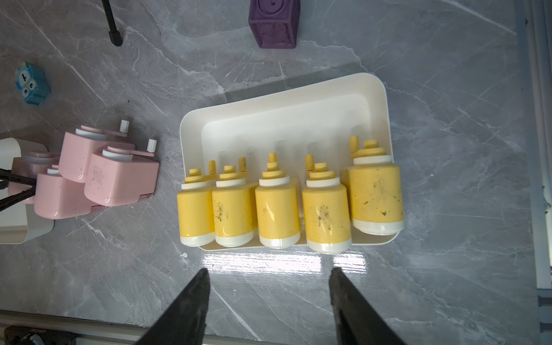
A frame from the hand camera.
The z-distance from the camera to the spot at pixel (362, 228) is 0.189 meters.
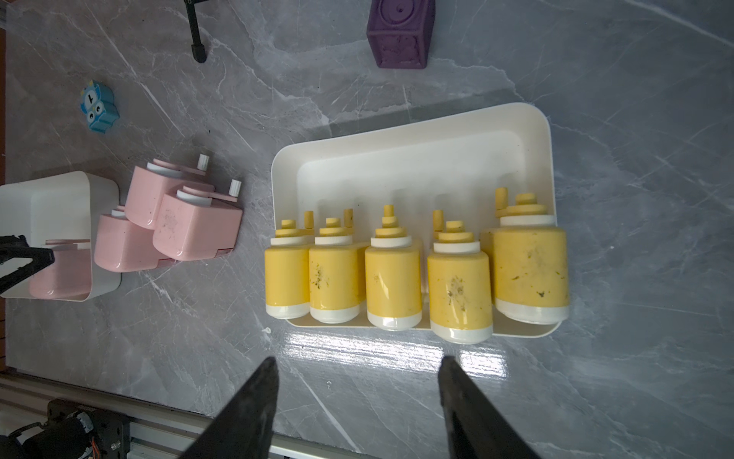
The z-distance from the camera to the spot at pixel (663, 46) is 0.222 meters.
